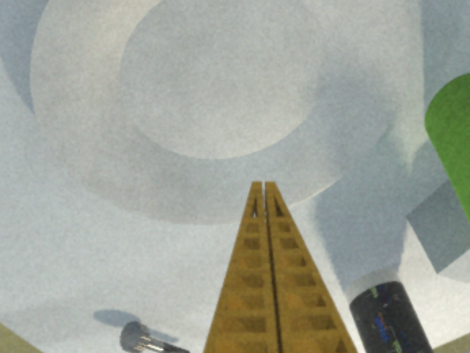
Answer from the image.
Checking alignment with the bottle at pixel column 395, row 344: does the arm go left or right?
Answer: right
Which is closest to the gripper fingers — the block at pixel column 451, row 236 or the point at column 117, row 216?
Answer: point at column 117, row 216
The plate at pixel column 220, row 56, left of the hand or right of it?
Answer: left
